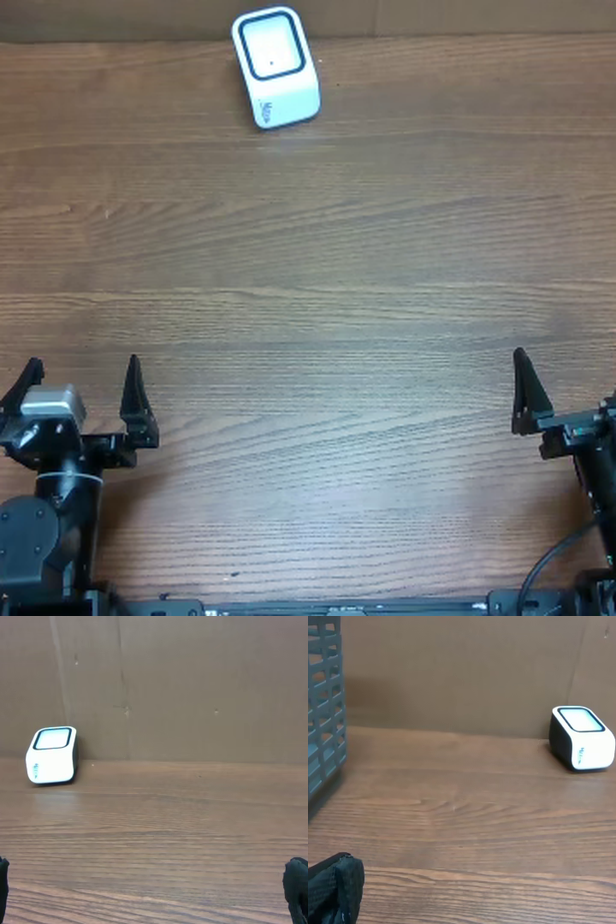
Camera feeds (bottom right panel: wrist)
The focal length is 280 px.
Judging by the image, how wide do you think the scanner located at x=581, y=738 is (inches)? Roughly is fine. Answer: About 5in.
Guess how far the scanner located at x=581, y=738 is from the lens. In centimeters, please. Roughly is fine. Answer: 48cm from the camera.
